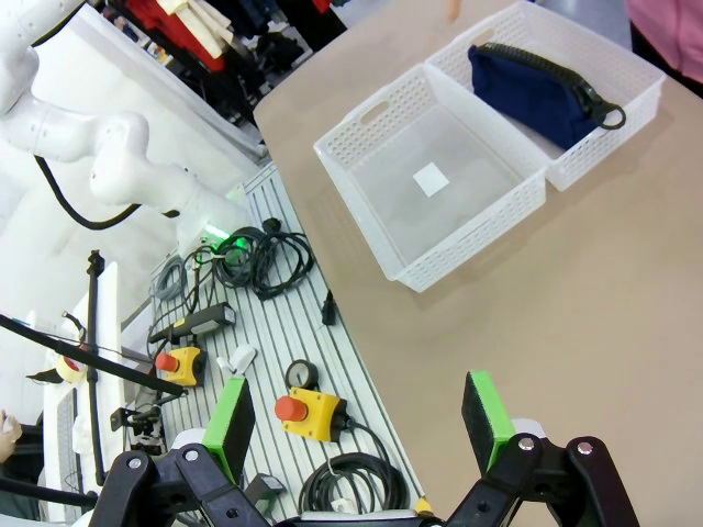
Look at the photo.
Would you say the point at (x=167, y=136) is behind the point at (x=480, y=259), depth-wise, from the camera's view?
A) Yes
B) No
A)
The point at (x=134, y=250) and the point at (x=337, y=424): which is further from the camera?
A) the point at (x=337, y=424)
B) the point at (x=134, y=250)
B)
Which is farther out, the point at (x=468, y=484) or the point at (x=81, y=352)?
A) the point at (x=468, y=484)
B) the point at (x=81, y=352)
B)
What's the range from the camera to the point at (x=335, y=29)?
A) 43.1 inches
B) 175.3 inches
C) 68.8 inches
D) 109.9 inches
C)
